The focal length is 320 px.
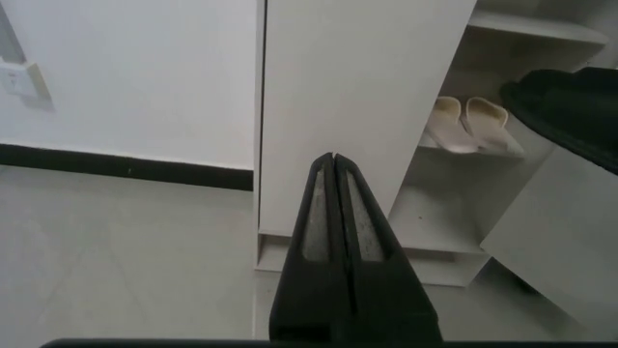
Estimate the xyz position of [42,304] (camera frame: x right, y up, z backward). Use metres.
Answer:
(-0.478, -0.226, -0.569)

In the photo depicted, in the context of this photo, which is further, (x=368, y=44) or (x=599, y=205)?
(x=599, y=205)

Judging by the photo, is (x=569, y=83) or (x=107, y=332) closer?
(x=569, y=83)

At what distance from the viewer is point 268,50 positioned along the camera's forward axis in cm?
35.7

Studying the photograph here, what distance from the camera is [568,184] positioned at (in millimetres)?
461

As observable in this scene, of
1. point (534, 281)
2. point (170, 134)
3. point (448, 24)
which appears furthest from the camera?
point (170, 134)

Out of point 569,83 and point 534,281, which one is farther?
point 534,281

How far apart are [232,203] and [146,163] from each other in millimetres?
232

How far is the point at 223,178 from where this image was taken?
0.81 m

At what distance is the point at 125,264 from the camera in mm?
642

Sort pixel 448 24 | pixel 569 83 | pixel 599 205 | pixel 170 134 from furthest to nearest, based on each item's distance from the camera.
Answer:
1. pixel 170 134
2. pixel 599 205
3. pixel 448 24
4. pixel 569 83

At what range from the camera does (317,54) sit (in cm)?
36.2

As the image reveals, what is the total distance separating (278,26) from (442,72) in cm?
20.0

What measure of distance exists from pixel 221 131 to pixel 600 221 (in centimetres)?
69.6

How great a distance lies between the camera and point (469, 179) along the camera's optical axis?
2.314 feet

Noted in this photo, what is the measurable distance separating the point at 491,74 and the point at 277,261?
57.9 centimetres

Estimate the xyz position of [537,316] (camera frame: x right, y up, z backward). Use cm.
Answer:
(49.3, -29.7, -67.6)

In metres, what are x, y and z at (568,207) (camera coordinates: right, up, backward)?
(0.389, -0.044, -0.471)

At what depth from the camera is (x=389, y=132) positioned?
1.421 ft

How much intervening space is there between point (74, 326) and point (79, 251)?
16.5 cm

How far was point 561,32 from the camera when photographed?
16.32 inches

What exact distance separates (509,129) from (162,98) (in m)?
0.69

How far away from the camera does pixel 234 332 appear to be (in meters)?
0.57
